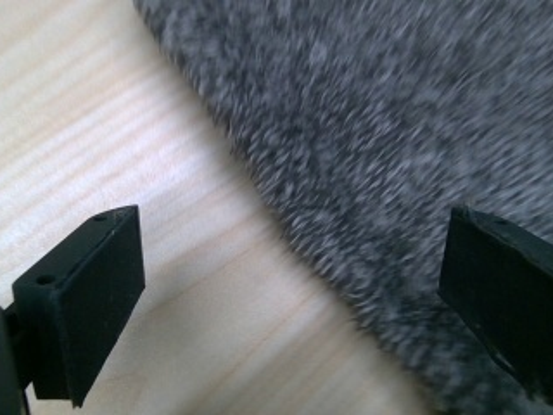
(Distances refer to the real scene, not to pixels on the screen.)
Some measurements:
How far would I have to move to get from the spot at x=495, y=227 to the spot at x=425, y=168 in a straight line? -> ~27 mm
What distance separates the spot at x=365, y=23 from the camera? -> ~133 mm
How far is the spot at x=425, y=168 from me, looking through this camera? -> ~105 mm
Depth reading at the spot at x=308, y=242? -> ~115 mm
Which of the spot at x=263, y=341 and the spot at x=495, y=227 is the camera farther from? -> the spot at x=263, y=341
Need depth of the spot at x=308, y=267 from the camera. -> ~117 mm
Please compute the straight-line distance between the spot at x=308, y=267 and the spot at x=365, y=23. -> ~88 mm
